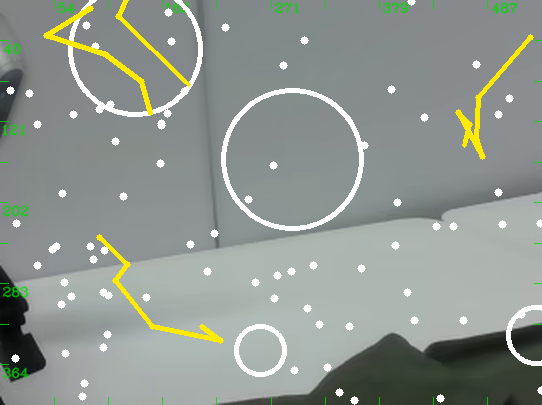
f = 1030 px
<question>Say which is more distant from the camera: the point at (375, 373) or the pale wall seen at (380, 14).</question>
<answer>In this photo, of the point at (375, 373) and the pale wall seen at (380, 14), the more distant one is the pale wall seen at (380, 14).</answer>
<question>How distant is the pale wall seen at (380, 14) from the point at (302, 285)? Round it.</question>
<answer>distance from the point at (302, 285) to the pale wall seen at (380, 14) is roughly 11 in</answer>
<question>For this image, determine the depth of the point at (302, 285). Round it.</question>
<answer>Looking through the camera, the point at (302, 285) is about 31 in away.</answer>
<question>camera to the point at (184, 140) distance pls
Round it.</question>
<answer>The distance between the camera and the point at (184, 140) comes out to 35 in.</answer>
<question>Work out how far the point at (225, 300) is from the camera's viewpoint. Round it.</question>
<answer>The point at (225, 300) has a depth from the camera of 30 in.</answer>
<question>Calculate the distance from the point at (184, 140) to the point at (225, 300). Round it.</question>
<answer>Measured point to point, the point at (184, 140) and the point at (225, 300) are 7 in apart.</answer>
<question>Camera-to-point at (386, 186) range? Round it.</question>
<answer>The point at (386, 186) has a depth from the camera of 38 in.</answer>
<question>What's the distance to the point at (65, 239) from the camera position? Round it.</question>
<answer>Relative to the camera, the point at (65, 239) sits at a depth of 34 in.</answer>
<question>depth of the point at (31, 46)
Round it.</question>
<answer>The camera sees the point at (31, 46) at a depth of 32 in.</answer>
